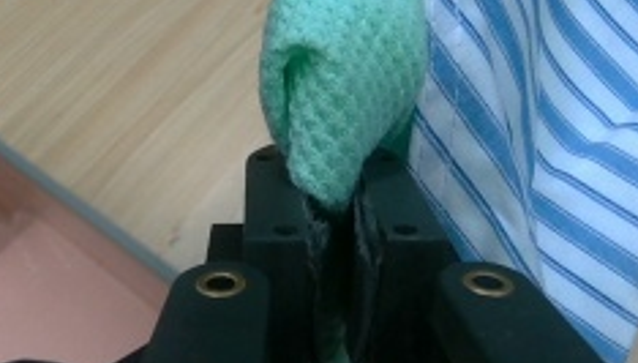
[request] Where along the depth axis is the spot at (489,195), counting from the camera?
[reply] 10 centimetres.
[request] which of the spot at (593,255) and the spot at (107,151) does the camera see from farther away
[reply] The spot at (107,151).
[request] How far away does the spot at (238,83) sit from the point where this was shot?
[reply] 35 centimetres.
